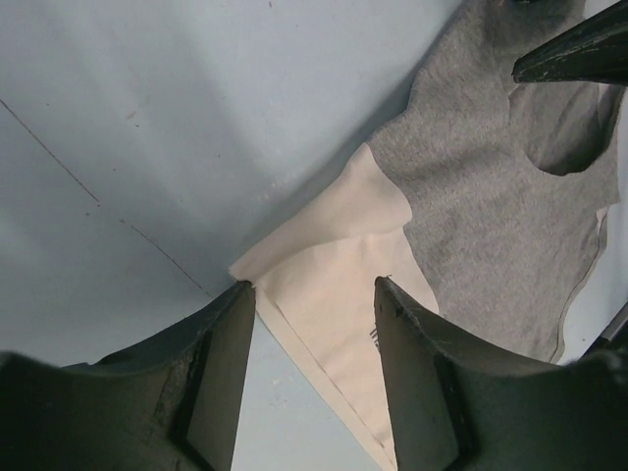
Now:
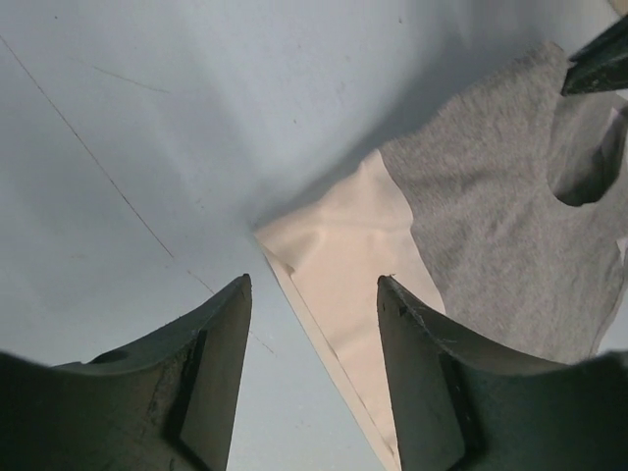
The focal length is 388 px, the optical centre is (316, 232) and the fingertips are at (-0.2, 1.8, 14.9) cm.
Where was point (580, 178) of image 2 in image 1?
[572, 148]
